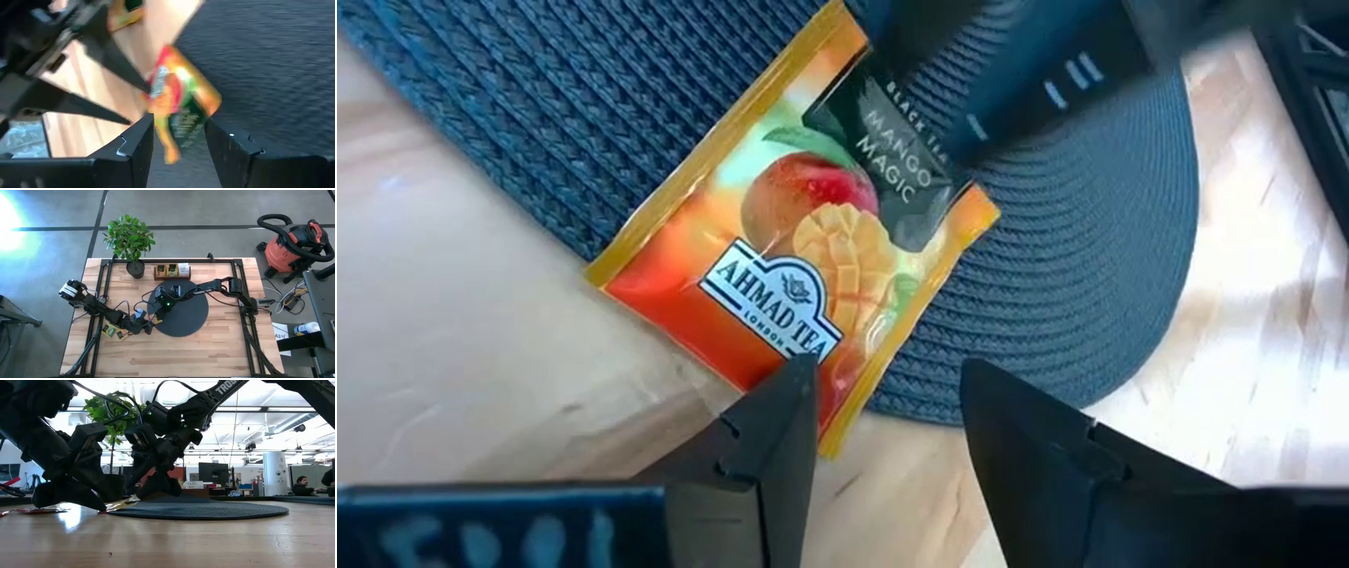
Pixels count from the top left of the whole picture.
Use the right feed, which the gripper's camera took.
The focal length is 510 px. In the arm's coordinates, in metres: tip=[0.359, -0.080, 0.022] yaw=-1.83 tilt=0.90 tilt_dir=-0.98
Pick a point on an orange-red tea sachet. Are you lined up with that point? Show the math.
Orange-red tea sachet: pixel (789, 252)
Spot straight below the gripper: (872, 380)
Gap right in the picture ≈ -0.025 m
Gap up in the picture ≈ 0.024 m
Picture right, in the arm's axes = (cos(yaw), sin(yaw)) = (cos(-1.83), sin(-1.83)) = (-0.256, -0.967)
Picture up, in the arm's axes = (-sin(yaw), cos(yaw)) = (0.967, -0.256)
Move = gap right · picture right + gap up · picture up = -0.025 · (-0.256, -0.967) + 0.024 · (0.967, -0.256) = (0.030, 0.018) m
Goal = tip + move = (0.359, -0.080) + (0.030, 0.018) = (0.389, -0.062) m
Length of the move = √(0.030² + 0.018²) = 0.035 m
Lined up (within 0.02 m)? 0.035 ≥ 0.02, so no
